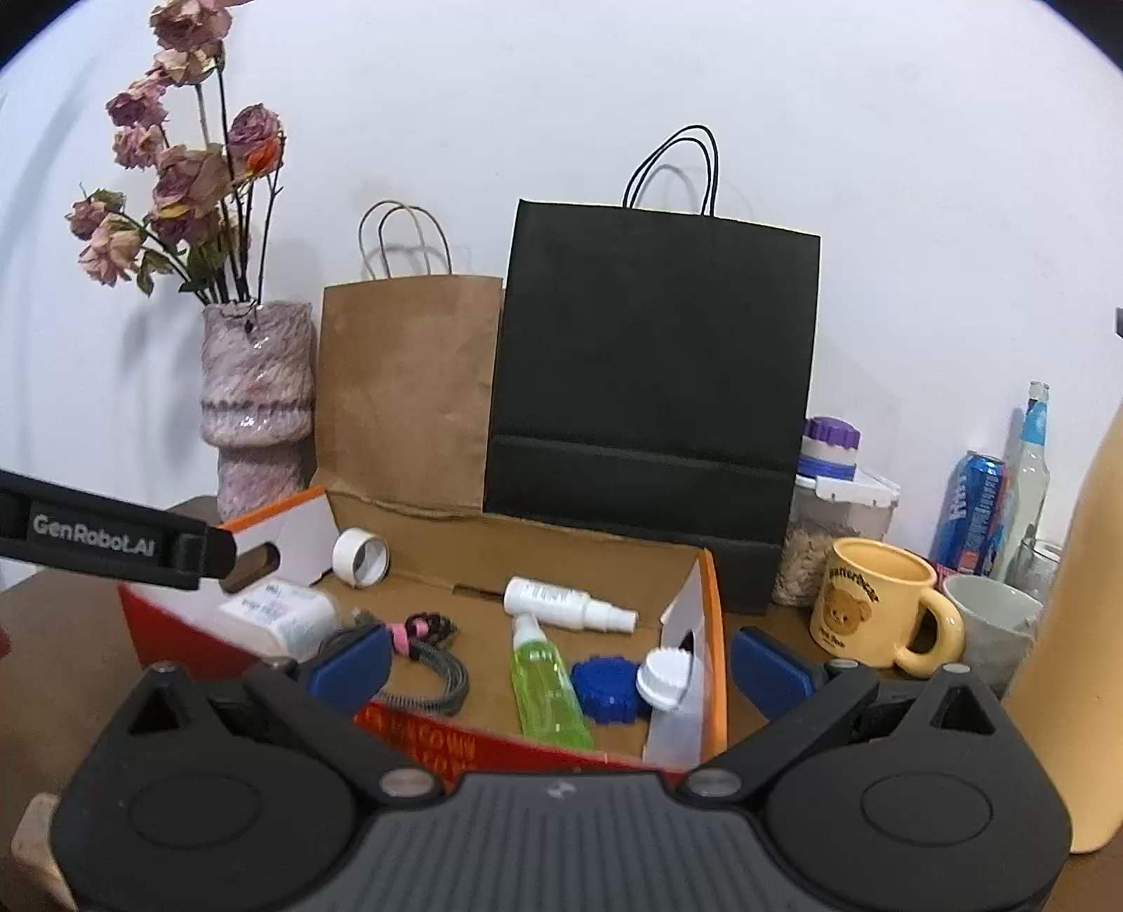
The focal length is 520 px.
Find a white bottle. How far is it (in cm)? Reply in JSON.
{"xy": [559, 606], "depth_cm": 37.1}
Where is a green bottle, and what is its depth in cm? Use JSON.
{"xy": [552, 717], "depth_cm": 24.8}
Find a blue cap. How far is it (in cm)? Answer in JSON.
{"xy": [602, 682], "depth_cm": 29.4}
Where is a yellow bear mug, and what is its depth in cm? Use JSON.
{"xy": [875, 596], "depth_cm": 33.6}
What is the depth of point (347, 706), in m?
0.102
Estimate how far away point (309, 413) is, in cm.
50.9
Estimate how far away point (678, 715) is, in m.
0.239
